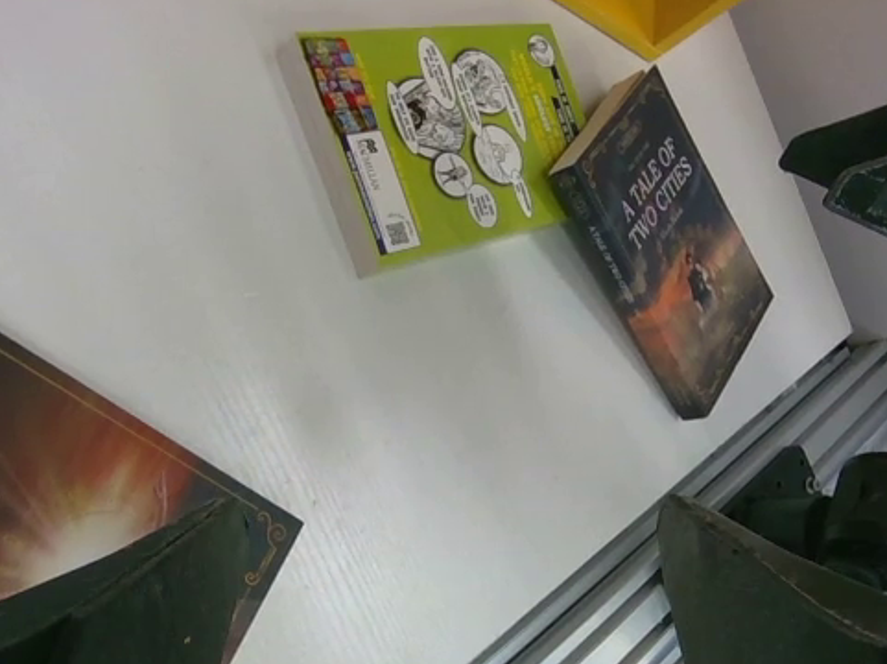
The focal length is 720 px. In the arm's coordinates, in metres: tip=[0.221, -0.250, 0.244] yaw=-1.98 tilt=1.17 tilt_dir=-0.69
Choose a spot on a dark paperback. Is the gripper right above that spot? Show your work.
Dark paperback: at (659, 237)
Spot straight below the gripper: (190, 550)
Offset right in the image: about 0.285 m
Offset up in the image: about 0.216 m
Image right, in the arm's axes = (cos(yaw), sin(yaw)) = (cos(-1.98), sin(-1.98)) = (-0.398, -0.917)
Image up, in the arm's axes = (-sin(yaw), cos(yaw)) = (0.917, -0.398)
Move = offset right * image right + offset up * image up = 0.285 * (-0.398, -0.917) + 0.216 * (0.917, -0.398) = (0.085, -0.347) m
Target = tip + move = (0.221, -0.250) + (0.085, -0.347) = (0.306, -0.597) m
Distance to move = sqrt(0.085^2 + (-0.347)^2) = 0.357 m
Lined up (within 0.02 m)? 0.357 >= 0.02, so no
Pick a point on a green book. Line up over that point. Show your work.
Green book: at (437, 128)
Spot straight below the gripper: (190, 550)
Offset right in the image: about 0.115 m
Offset up in the image: about 0.246 m
Image right, in the arm's axes = (cos(yaw), sin(yaw)) = (cos(-1.98), sin(-1.98)) = (-0.398, -0.917)
Image up, in the arm's axes = (-sin(yaw), cos(yaw)) = (0.917, -0.398)
Move = offset right * image right + offset up * image up = 0.115 * (-0.398, -0.917) + 0.246 * (0.917, -0.398) = (0.180, -0.203) m
Target = tip + move = (0.221, -0.250) + (0.180, -0.203) = (0.401, -0.453) m
Distance to move = sqrt(0.180^2 + (-0.203)^2) = 0.271 m
Already lined up (within 0.02 m)? 0.271 >= 0.02, so no
